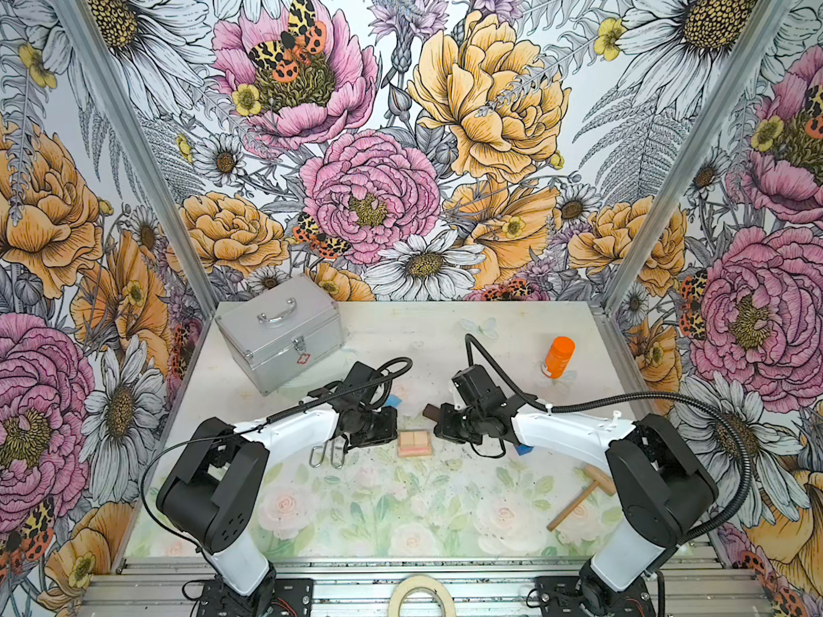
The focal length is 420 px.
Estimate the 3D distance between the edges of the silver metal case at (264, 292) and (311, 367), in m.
0.21
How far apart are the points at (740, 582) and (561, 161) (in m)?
0.93
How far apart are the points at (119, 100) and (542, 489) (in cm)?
115.1
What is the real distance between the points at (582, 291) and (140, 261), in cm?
118.0
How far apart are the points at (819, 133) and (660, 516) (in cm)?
67.9
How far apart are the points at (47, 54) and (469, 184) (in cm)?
80.5
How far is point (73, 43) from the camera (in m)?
0.72
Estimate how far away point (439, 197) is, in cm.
101.2
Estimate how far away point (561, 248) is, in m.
1.14
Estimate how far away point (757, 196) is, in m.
0.78
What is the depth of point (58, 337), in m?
0.70
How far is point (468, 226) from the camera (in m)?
1.07
